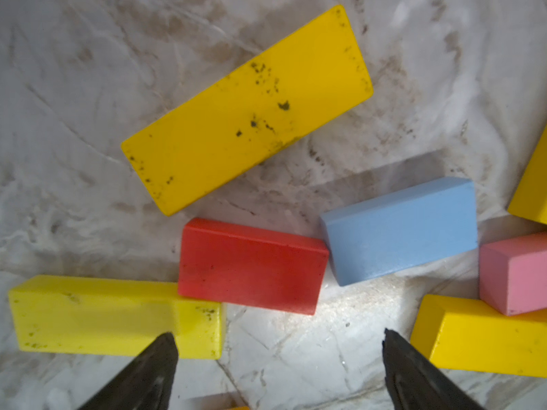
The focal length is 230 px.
point (52, 152) depth from viewpoint: 10.3 cm
3D distance between point (410, 186) and the red rectangular wooden block at (252, 265): 8.0 cm
nearest pick (point (278, 384), the red rectangular wooden block at (252, 265)): the red rectangular wooden block at (252, 265)
estimated depth of point (410, 210): 9.2 cm
